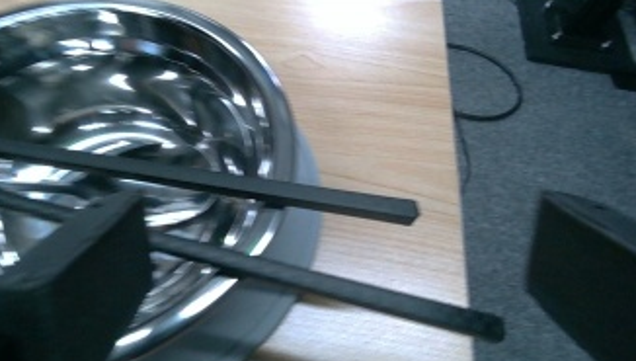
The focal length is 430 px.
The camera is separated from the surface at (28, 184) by 14.7 centimeters.
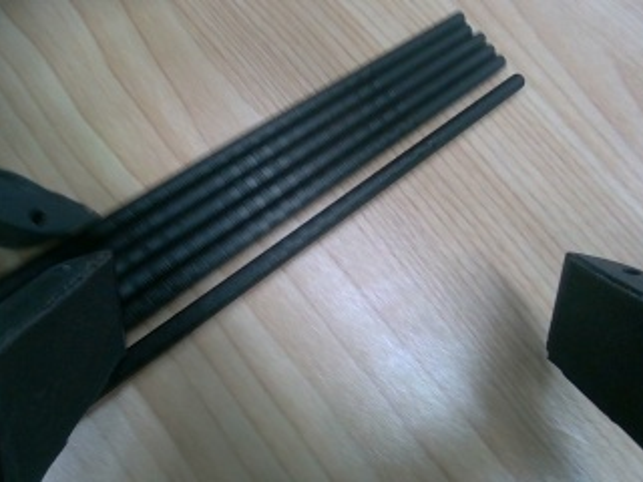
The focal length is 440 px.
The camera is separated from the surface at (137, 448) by 8.8 centimeters.
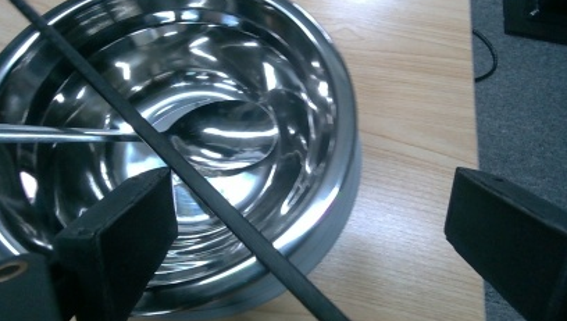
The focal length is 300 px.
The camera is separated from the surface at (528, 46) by 101.5 centimeters.
